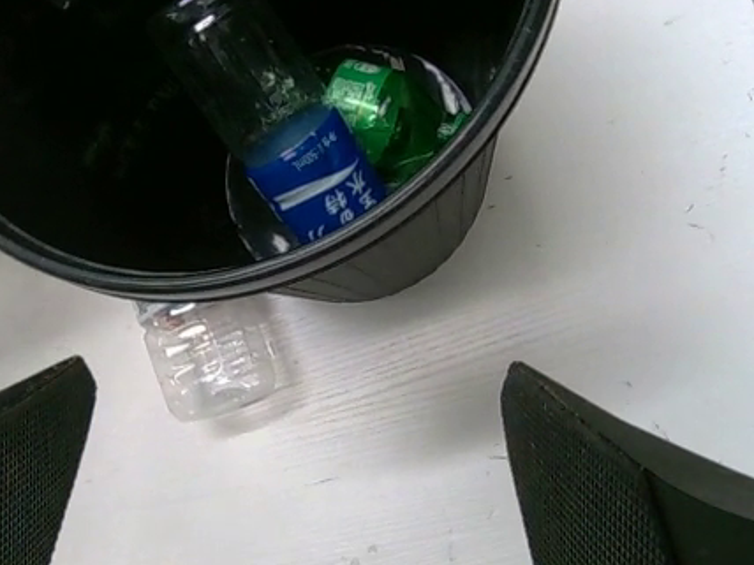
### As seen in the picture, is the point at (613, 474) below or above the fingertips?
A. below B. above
A

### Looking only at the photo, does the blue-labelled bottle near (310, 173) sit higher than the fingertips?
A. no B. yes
B

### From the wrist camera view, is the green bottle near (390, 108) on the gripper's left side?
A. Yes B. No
B

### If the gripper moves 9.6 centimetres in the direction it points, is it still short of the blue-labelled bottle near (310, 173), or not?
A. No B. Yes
B

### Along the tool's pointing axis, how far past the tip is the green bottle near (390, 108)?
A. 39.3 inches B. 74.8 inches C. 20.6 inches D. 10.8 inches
D

